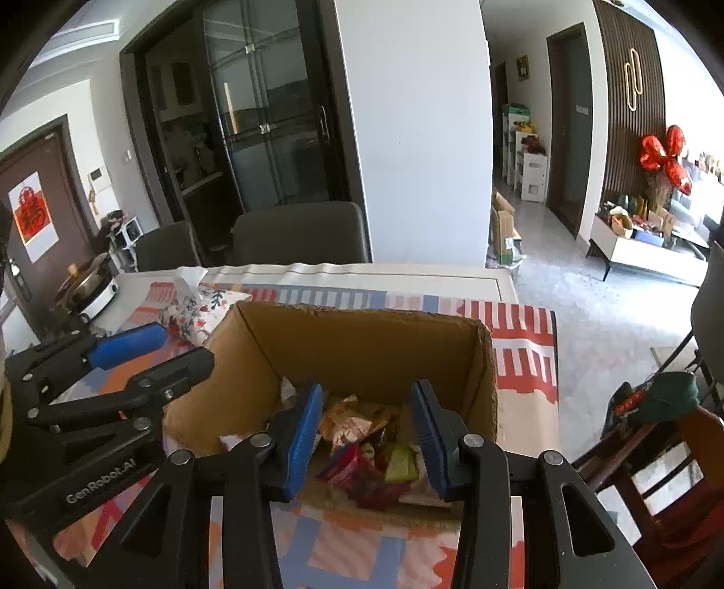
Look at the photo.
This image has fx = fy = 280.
Pixel column 327, row 135 appears at a camera distance of 1.129 m.
Of pixel column 330, row 289 and pixel column 467, row 171, the one with the larger depth is pixel column 467, row 171.
Pixel column 262, row 305 sits 0.243 m from the camera.
Measured from the camera, pixel column 179, row 233 is 0.778 m away.
